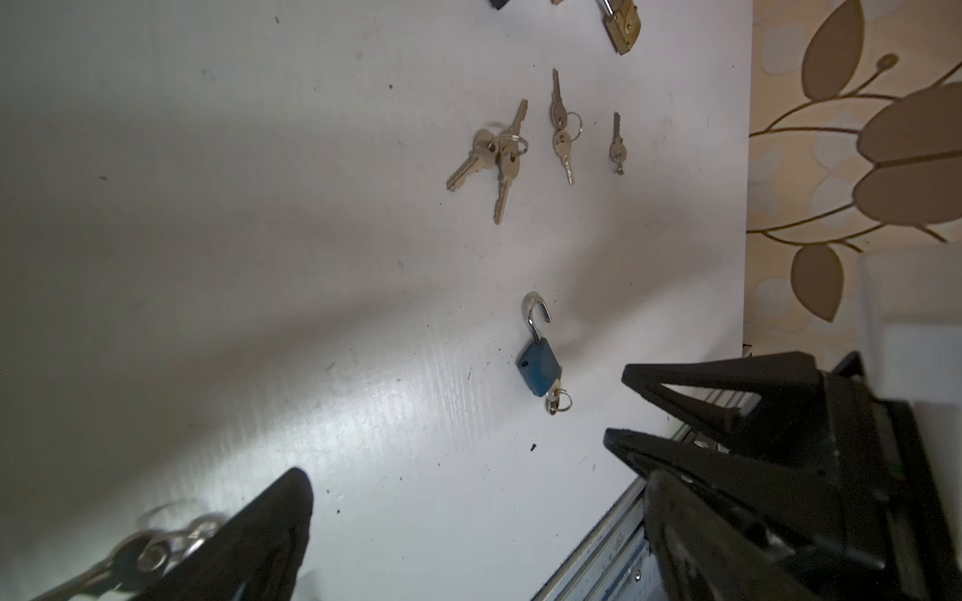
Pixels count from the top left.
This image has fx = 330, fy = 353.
TCP correction for the small key at (562, 140): 5.5 cm to the right and 7.7 cm up
the small key at (562, 140) forward offset from fingertips along the gripper's axis: 17.0 cm
